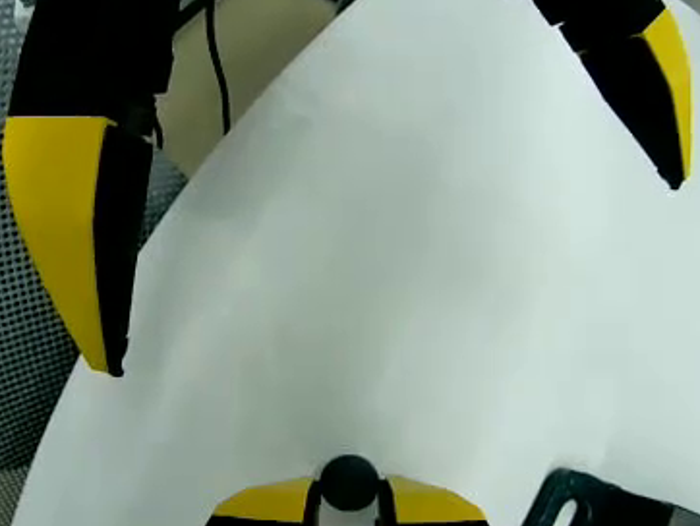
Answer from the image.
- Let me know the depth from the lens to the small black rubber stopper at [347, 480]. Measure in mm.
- Roughly 113 mm from the viewpoint.
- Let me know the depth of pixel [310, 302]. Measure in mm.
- Roughly 143 mm from the viewpoint.
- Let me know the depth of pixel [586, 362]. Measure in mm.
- Roughly 136 mm from the viewpoint.
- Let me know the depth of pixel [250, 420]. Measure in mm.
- Roughly 128 mm from the viewpoint.
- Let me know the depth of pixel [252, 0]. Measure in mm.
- Roughly 1304 mm from the viewpoint.
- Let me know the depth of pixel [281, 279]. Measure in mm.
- Roughly 146 mm from the viewpoint.
